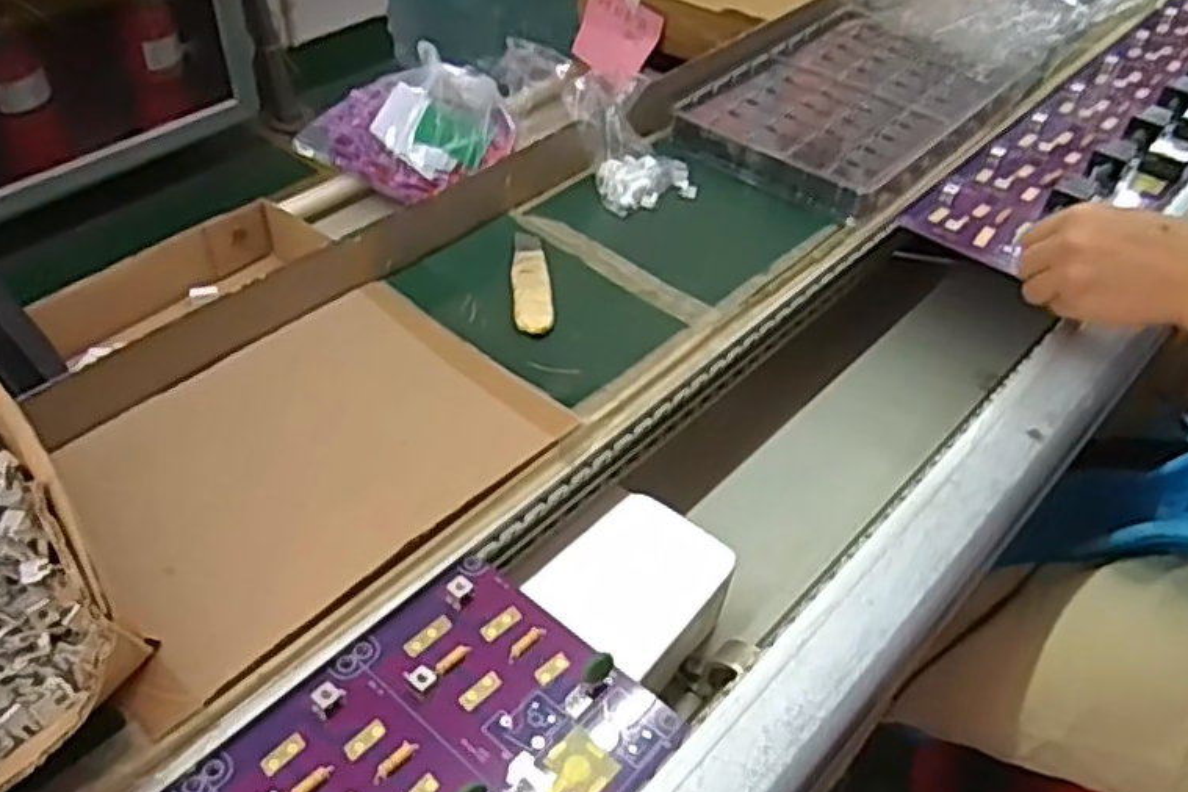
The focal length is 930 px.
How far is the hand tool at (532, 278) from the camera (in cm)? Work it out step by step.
Edges: (527, 234), (534, 338)
True size parallel to the image plane ≈ 7.0 cm
Size in pixels = √((534 - 527)² + (338 - 234)²) = 104 px
Distance = focal length × true size / size in pixels = 930 × 7.0 / 104 = 62.6 cm
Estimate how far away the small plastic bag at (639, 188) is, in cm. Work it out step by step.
Edges: (597, 191), (689, 169)
True size parallel to the image plane ≈ 7.1 cm
Size in pixels = √((689 - 597)² + (191 - 169)²) = 95 px
Distance = focal length × true size / size in pixels = 930 × 7.1 / 95 = 69.5 cm
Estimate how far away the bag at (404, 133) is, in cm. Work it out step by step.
Edges: (347, 175), (491, 78)
True size parallel to the image plane ≈ 16.4 cm
Size in pixels = √((491 - 347)² + (175 - 78)²) = 174 px
Distance = focal length × true size / size in pixels = 930 × 16.4 / 174 = 87.7 cm
